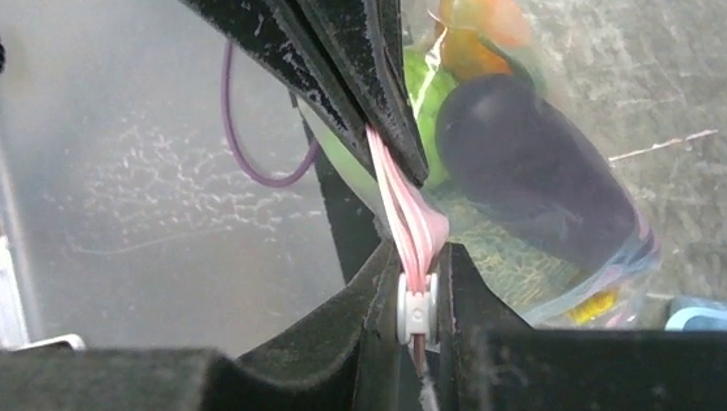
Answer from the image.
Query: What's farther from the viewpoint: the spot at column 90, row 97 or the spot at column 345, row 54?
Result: The spot at column 90, row 97.
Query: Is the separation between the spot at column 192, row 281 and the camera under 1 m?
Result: Yes.
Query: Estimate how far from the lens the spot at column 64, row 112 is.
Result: Approximately 0.648 m.
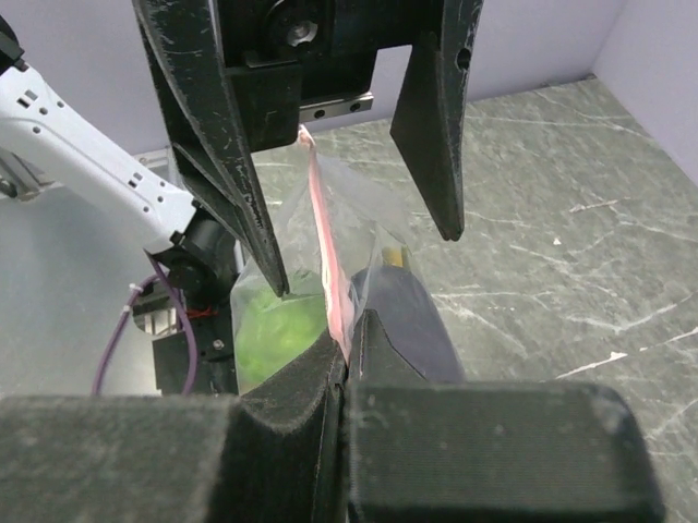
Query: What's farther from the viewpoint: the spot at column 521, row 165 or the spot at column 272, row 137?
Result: The spot at column 521, row 165.
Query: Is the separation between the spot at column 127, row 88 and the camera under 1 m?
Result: Yes.
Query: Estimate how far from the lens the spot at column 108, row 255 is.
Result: Approximately 0.677 m.
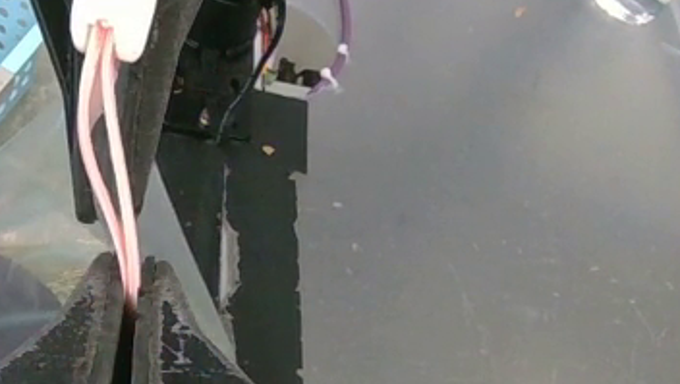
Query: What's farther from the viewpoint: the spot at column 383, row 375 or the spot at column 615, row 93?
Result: The spot at column 615, row 93.
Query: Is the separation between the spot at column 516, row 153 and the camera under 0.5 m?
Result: No.
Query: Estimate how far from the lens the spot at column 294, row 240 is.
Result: Approximately 0.570 m.
